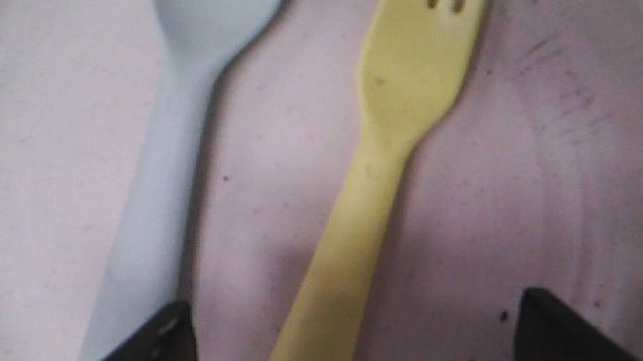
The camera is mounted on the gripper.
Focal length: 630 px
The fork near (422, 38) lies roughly 0.07 m from the fingertips.
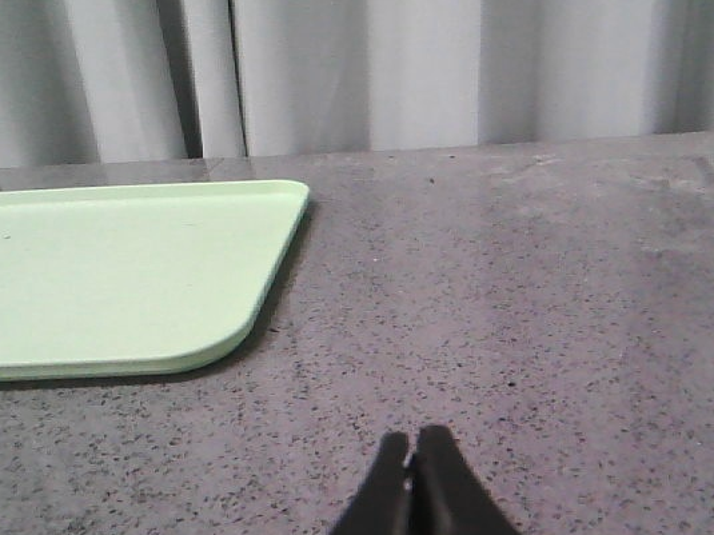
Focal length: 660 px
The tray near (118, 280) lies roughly 0.33 m from the fingertips.
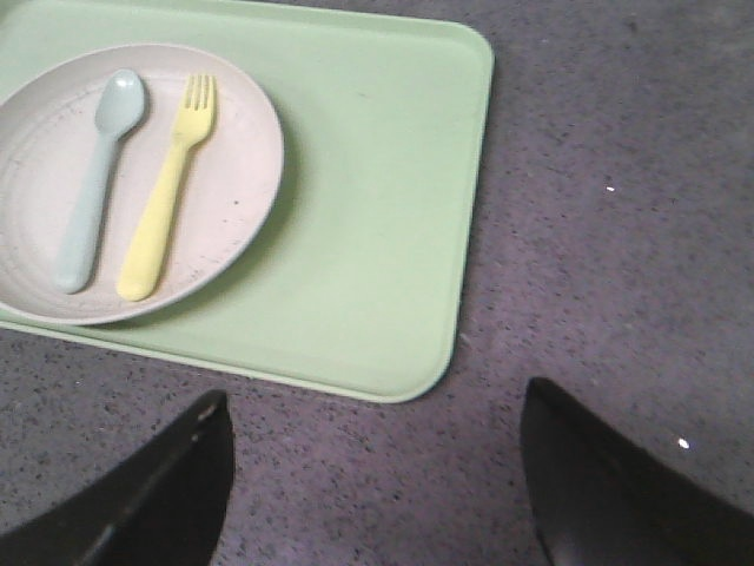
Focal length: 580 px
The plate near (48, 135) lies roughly 0.36 m from the fingertips.
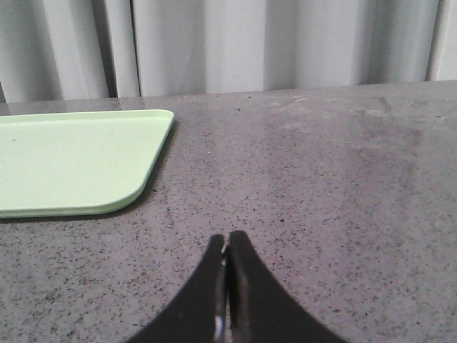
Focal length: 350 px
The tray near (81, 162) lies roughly 0.32 m from the fingertips.
